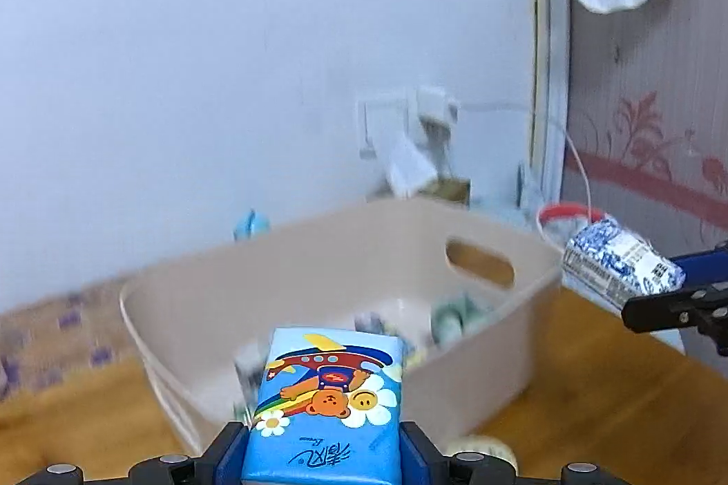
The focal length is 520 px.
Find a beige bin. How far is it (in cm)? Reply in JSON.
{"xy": [191, 311], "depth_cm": 39.6}
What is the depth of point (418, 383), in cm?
26.5
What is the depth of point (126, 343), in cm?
50.1
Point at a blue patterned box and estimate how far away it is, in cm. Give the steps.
Pixel: (322, 449)
Opposite edges: (253, 416), (399, 426)
Span in the image = √((399 - 253)² + (426 - 416)²) = 146 px
True span ≈ 4.0 cm
Depth = focal length × true span / span in the image = 520 × 4.0 / 146 = 14.2 cm
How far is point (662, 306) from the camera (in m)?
0.208
